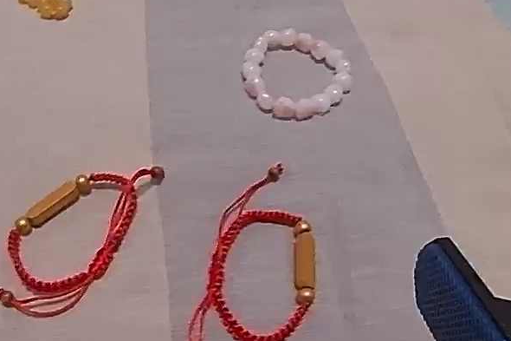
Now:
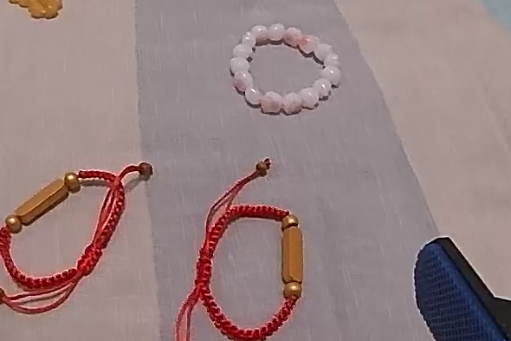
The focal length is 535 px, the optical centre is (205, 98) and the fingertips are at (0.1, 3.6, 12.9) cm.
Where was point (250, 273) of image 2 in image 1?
[263, 278]
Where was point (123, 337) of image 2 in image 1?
out of view
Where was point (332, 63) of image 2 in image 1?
[343, 69]
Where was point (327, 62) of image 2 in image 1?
[339, 68]
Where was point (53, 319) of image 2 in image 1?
[63, 322]
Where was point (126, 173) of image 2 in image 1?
[138, 177]
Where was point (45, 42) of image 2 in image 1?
[55, 43]
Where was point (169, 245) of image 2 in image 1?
[181, 248]
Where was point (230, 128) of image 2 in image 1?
[242, 132]
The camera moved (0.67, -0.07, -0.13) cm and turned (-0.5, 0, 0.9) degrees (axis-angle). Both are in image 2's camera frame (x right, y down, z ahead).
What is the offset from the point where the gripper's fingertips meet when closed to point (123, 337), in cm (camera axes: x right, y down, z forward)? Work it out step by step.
Same point in image 1: out of view, so can't triangulate
Estimated depth ≈ 21.4 cm
Right of the camera ≈ -3.6 cm
Down from the camera ≈ 10.4 cm
Offset = (right, down, depth) − fingertips = (-3.6, 10.4, 21.4) − (0.1, 3.6, 12.9) = (-3.7, 6.8, 8.5) cm
If I closed now, would that point be between the fingertips? no
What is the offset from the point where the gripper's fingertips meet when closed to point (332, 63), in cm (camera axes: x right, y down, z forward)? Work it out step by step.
Same point in image 1: (343, 69)
Lens distortion: small
With the camera's turn undone = (343, 69) rotated by (0.5, 0, -0.9) degrees = (343, 62)
Shift in x = 343 − 332 = 11 px
Pixels from centre = 343 − 205 = 138 px
Depth = (focal length × move right − pixels from centre × move ahead) ÷ shift = (535 × 0.67 − 138 × (-0.13)) ÷ 11 = (358.45 − (-17.94)) ÷ 11 = 376.39 ÷ 11 = 34.2 cm
Right of the camera = (x − centre x) × depth ÷ focal length = (332 − 205) × 34.2 ÷ 535 = 8.1 cm
Down from the camera = (y − centre y) × depth ÷ focal length = (63 − 98) × 34.2 ÷ 535 = -2.2 cm
Offset = (right, down, depth) − fingertips = (8.1, -2.2, 34.2) − (0.1, 3.6, 12.9) = (8.0, -5.8, 21.3) cm
If I closed now, would that point be between the fingertips? no
